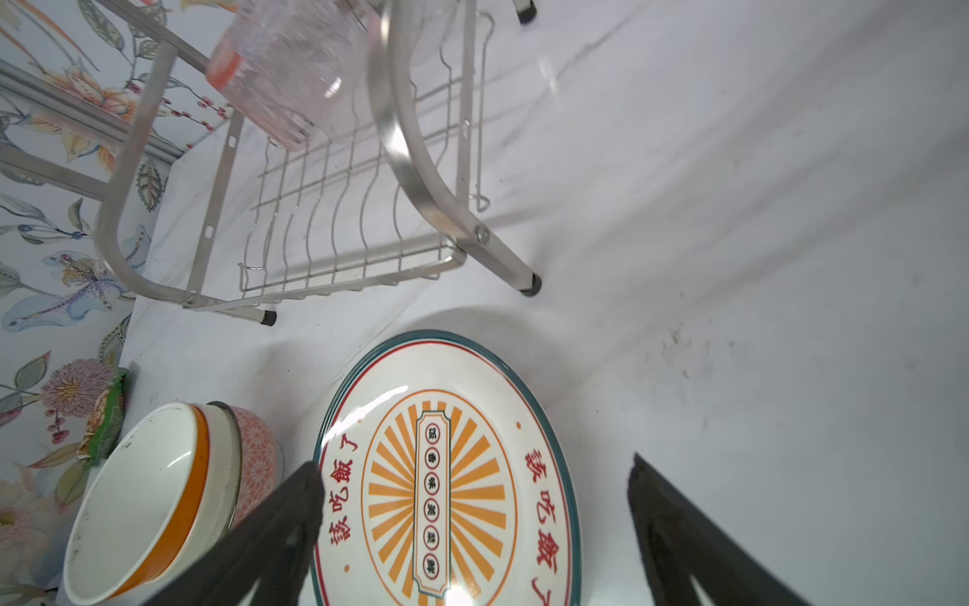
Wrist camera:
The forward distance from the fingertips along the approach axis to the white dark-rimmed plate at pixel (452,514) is 0.07 m.
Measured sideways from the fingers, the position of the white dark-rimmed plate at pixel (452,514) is 0.01 m to the left.
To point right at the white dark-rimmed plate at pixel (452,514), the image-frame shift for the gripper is down.
